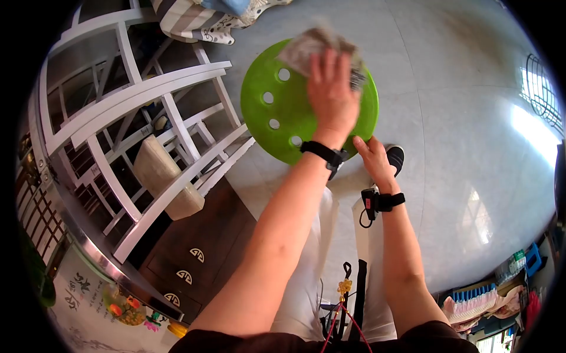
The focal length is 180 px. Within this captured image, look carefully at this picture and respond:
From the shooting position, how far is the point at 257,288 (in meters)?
0.195

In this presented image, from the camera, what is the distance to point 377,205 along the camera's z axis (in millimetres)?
354

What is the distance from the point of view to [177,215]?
1.878 feet

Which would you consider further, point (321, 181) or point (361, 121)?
point (361, 121)

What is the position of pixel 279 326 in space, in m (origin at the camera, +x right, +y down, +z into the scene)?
(-0.032, 0.328, 0.324)

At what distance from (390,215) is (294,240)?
197mm

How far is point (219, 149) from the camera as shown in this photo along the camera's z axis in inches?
22.78

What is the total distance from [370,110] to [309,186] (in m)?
0.208

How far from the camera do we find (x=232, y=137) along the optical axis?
2.052ft

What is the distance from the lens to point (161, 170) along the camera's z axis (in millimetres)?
434

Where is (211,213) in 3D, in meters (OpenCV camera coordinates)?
(-0.410, 0.146, 0.846)

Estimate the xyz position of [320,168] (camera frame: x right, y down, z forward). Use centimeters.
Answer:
(4.4, -2.5, 28.5)

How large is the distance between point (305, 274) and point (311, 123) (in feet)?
1.174

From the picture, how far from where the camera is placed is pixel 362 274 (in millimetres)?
415

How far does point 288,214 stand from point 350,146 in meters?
0.223

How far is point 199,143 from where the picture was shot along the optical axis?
88.6 cm

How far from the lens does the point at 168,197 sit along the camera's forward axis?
0.367 m

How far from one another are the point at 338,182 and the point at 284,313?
0.666 meters

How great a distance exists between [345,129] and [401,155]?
0.489 m
